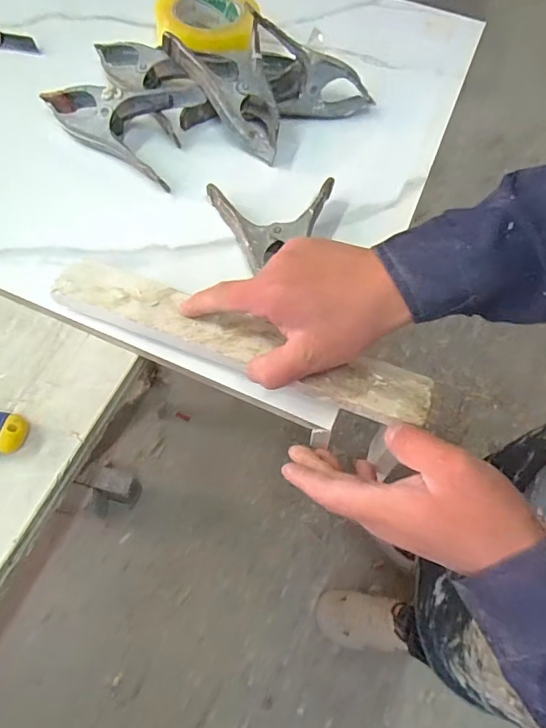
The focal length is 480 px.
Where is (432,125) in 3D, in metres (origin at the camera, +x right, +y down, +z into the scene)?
(0.180, -0.270, 0.539)

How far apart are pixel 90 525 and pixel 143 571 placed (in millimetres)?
160

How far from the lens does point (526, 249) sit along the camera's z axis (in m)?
0.29

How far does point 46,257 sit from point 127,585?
2.977ft

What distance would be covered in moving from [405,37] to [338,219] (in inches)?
13.59

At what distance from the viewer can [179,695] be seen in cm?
100.2

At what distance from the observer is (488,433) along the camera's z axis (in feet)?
4.68

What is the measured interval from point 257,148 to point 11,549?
40.5 centimetres

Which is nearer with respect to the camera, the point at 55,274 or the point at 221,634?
the point at 55,274

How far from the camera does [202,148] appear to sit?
49.1cm

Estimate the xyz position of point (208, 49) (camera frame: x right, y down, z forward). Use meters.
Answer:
(-0.072, -0.347, 0.513)

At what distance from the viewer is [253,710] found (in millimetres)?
1015

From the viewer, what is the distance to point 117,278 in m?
0.38

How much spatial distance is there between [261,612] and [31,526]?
88.9 centimetres

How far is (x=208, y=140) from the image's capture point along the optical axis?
19.53 inches

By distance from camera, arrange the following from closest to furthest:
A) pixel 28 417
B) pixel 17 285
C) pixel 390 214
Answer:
pixel 28 417
pixel 17 285
pixel 390 214

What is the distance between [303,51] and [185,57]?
118mm

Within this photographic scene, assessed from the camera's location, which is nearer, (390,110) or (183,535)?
(390,110)

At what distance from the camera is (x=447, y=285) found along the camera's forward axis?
11.91 inches

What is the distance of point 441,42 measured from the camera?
0.62m

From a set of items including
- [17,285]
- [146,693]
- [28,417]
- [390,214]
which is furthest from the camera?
[146,693]

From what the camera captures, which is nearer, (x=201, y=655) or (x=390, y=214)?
(x=390, y=214)

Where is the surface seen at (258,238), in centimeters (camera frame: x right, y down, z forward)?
(-1.3, -10.9, 41.1)
